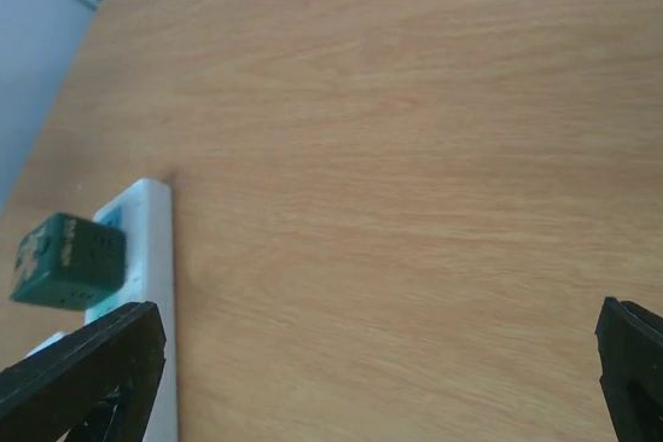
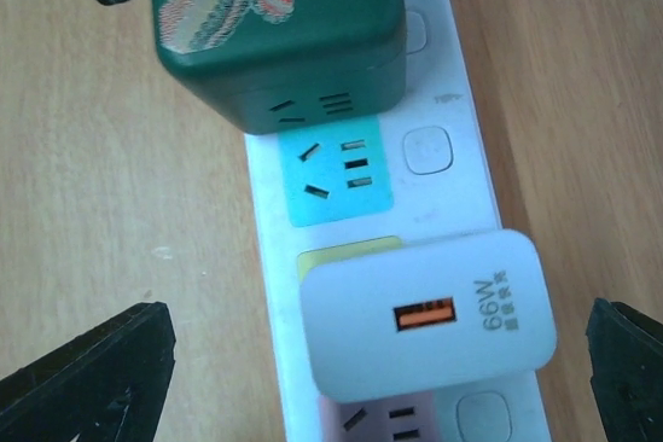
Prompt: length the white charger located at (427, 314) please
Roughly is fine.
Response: 5 centimetres.

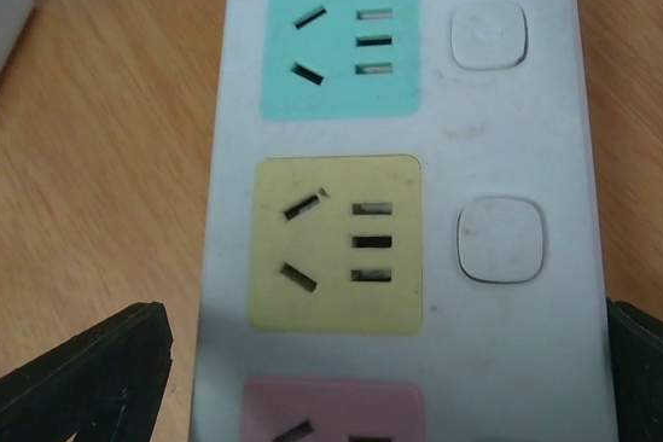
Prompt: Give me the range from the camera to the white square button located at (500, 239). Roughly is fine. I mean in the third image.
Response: 9 centimetres.

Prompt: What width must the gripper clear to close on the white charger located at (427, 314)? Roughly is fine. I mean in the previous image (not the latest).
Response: 3 centimetres.

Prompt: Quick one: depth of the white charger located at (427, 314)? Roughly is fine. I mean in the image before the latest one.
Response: 10 centimetres.

